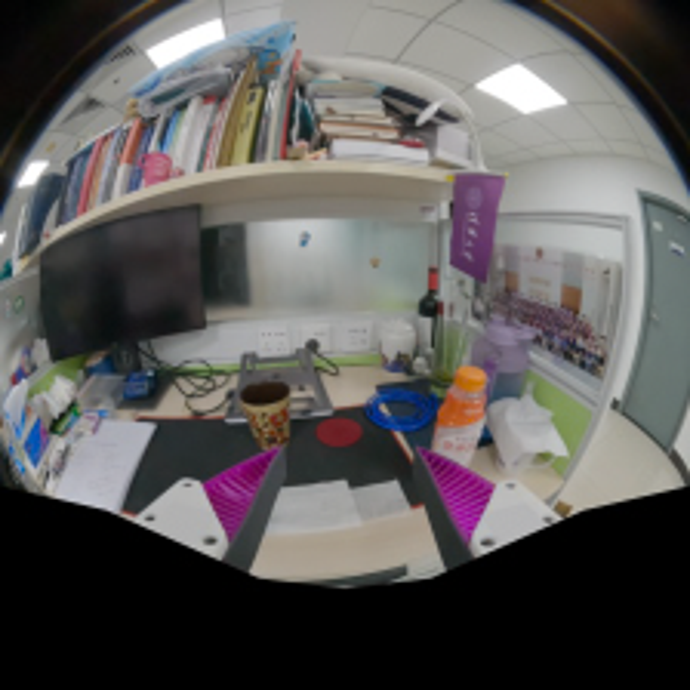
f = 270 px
(1) Give me the range from the camera to the orange label seen at (463,411). (Unit: meters)
Solution: 0.305 meters.
(2) Give me the range from the camera to the flat red disc seen at (340,432). (Unit: meters)
Solution: 0.510 meters.
(3) Give me the range from the camera to the blue bowl seen at (405,405). (Unit: meters)
Solution: 0.605 meters.
